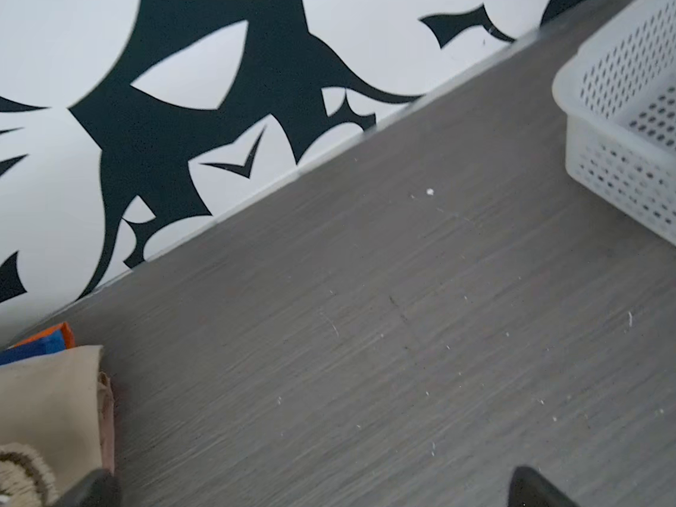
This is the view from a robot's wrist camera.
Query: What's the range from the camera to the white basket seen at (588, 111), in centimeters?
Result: Around 35.3 centimeters.
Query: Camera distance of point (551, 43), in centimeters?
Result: Approximately 54.6 centimeters.
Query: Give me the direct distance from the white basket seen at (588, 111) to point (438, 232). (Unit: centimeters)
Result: About 15.7 centimeters, straight-line.
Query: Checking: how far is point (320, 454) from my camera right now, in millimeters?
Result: Point (320, 454) sits about 344 millimeters away.
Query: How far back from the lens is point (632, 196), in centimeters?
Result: Estimated at 38.4 centimeters.
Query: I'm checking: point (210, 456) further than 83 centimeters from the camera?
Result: No.
